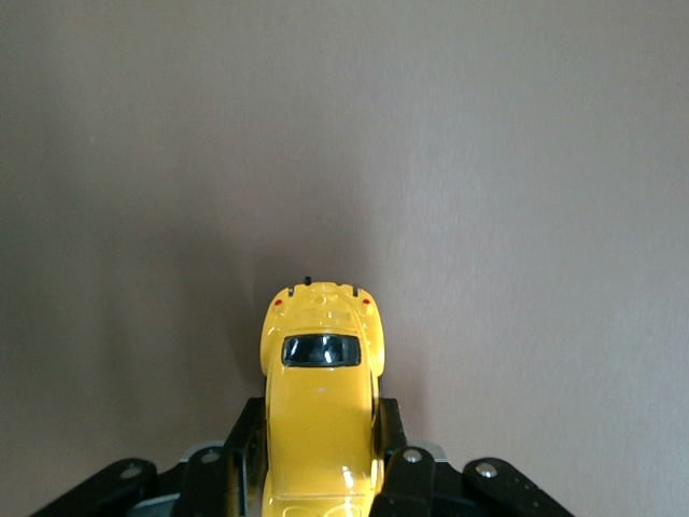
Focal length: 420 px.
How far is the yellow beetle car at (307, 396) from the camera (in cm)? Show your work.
Physical size ≈ 3.8 cm
Edge pixels: (266, 396), (378, 396)
Apparent size = 378 - 266 = 112 px
Distance from the camera = focal length * physical size / apparent size = 420 * 3.8 / 112 = 14.2 cm
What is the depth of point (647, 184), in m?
0.17
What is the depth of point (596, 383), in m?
0.17
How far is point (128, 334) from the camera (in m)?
0.17
